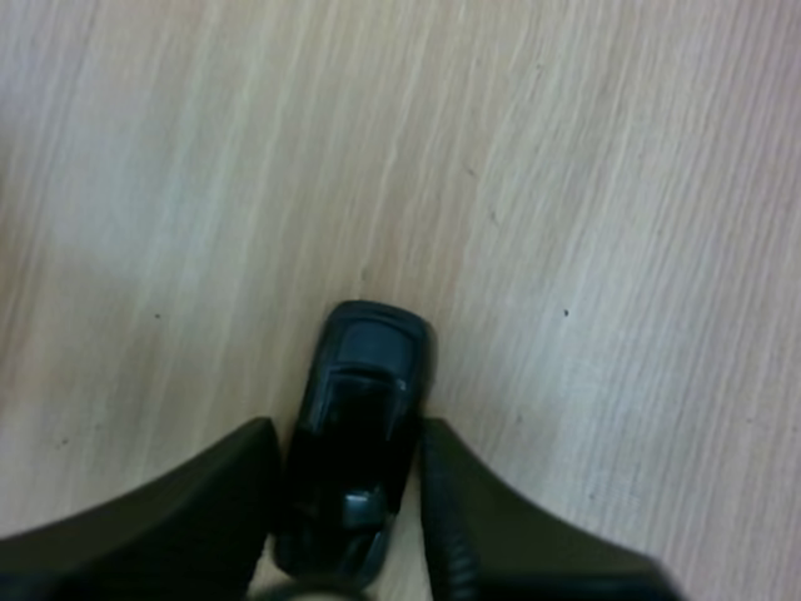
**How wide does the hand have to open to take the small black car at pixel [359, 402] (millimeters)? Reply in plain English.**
The span of the small black car at pixel [359, 402] from edge to edge is 27 mm.

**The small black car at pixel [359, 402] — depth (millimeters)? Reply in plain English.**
In camera coordinates, the small black car at pixel [359, 402] has a depth of 108 mm.

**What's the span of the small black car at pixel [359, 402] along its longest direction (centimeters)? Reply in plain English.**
The overall length of the small black car at pixel [359, 402] works out to 6.0 cm.

